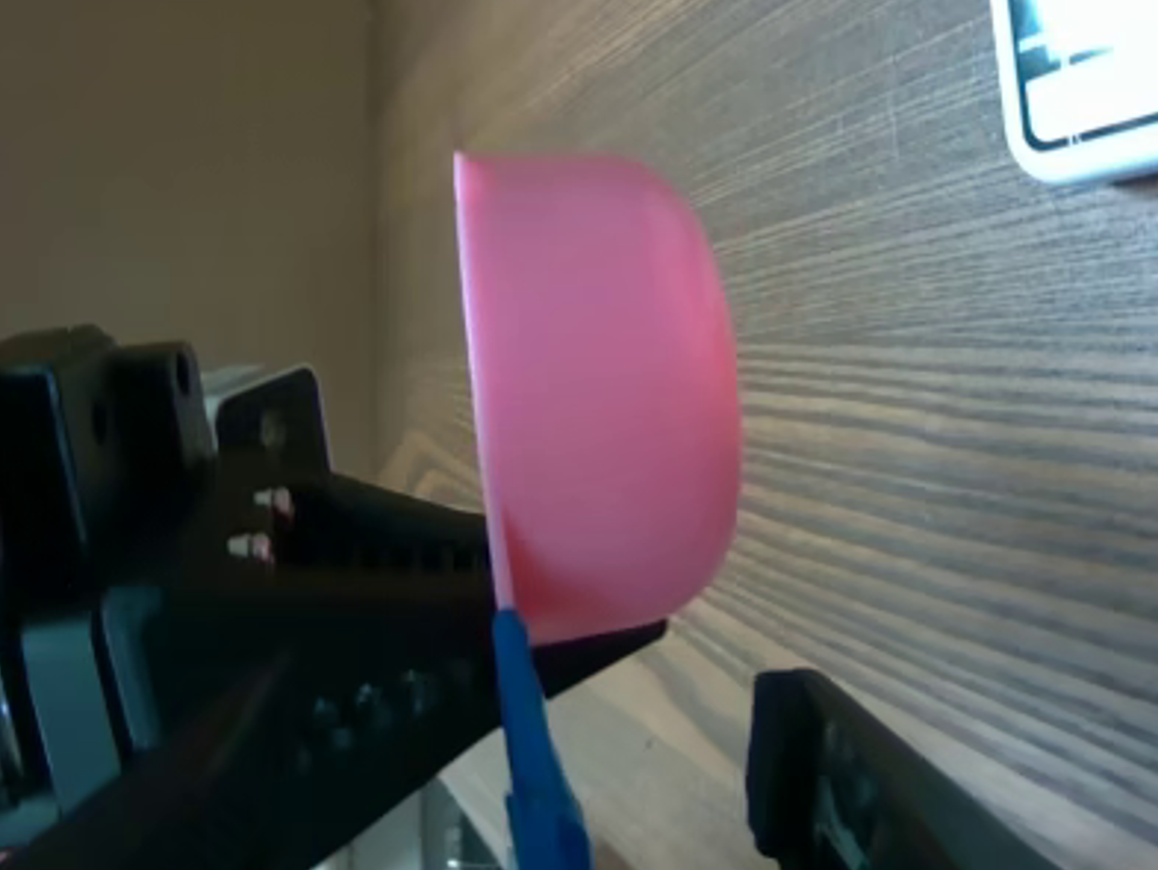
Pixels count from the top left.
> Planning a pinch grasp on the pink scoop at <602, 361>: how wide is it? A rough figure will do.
Probably around 0.03 meters.
